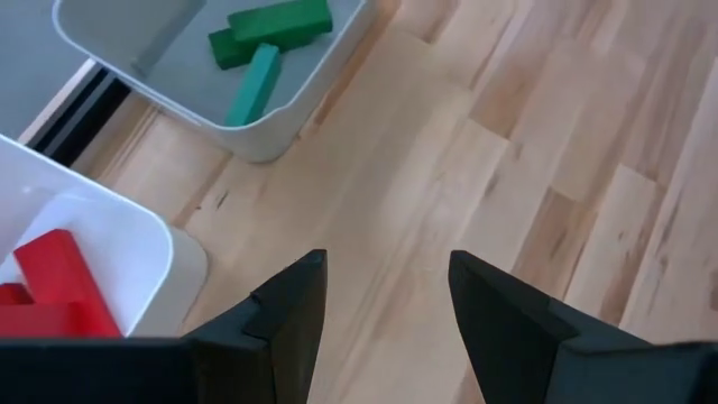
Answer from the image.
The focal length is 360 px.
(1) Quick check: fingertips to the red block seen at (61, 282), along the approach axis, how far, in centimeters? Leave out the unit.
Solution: 10.3
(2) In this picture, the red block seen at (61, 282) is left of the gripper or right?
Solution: left
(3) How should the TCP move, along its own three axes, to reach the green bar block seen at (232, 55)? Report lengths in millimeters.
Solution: left: 108 / up: 69 / forward: 200
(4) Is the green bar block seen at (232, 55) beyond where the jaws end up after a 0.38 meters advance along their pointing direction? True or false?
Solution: false
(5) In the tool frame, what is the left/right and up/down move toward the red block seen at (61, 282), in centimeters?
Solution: left: 20.3 / down: 7.0
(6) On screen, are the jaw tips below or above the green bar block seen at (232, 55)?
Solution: below
